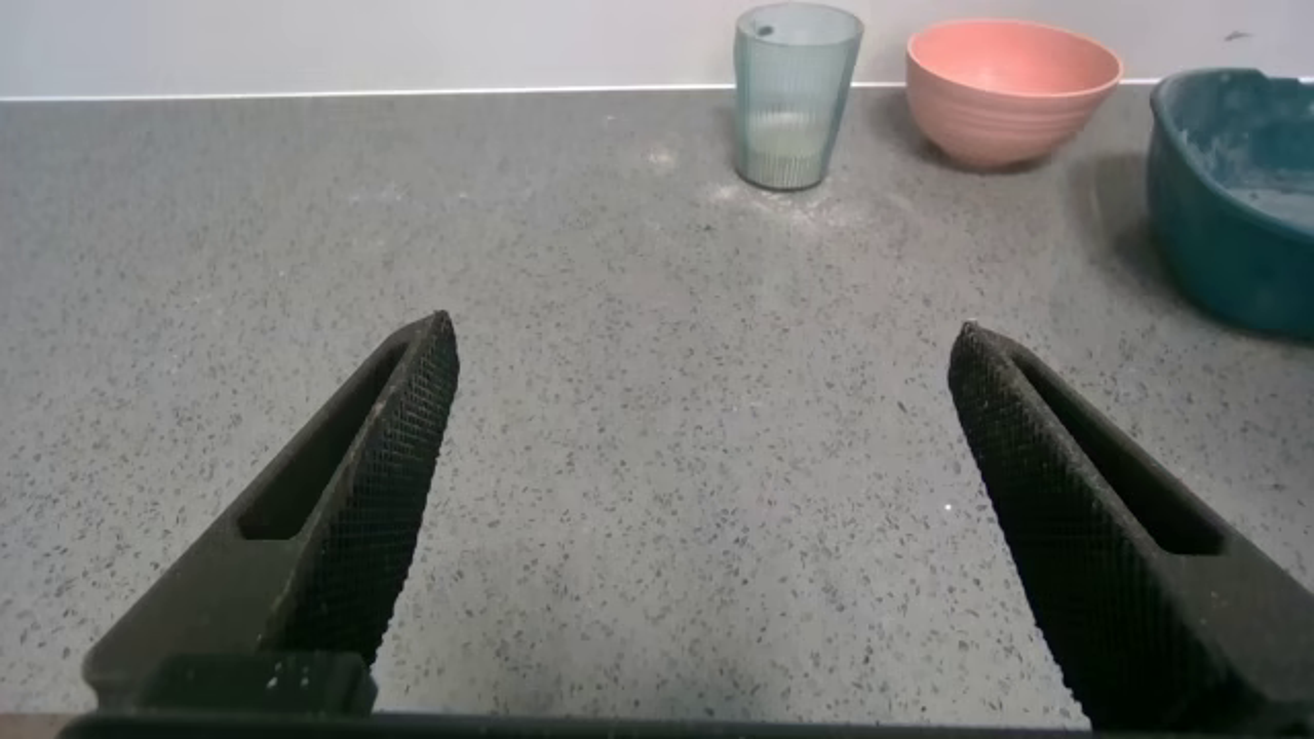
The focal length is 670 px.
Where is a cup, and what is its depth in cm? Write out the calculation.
Location: (797, 93)
Endpoints: (736, 85), (845, 106)
Size in pixels = √((845 - 736)² + (106 - 85)²) = 111 px
Real size ≈ 7.6 cm
Depth = focal length × real size / size in pixels = 670 × 7.6 / 111 = 45.9 cm
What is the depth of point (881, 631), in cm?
26.2
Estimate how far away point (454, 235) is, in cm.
46.8
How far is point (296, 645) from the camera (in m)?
0.068
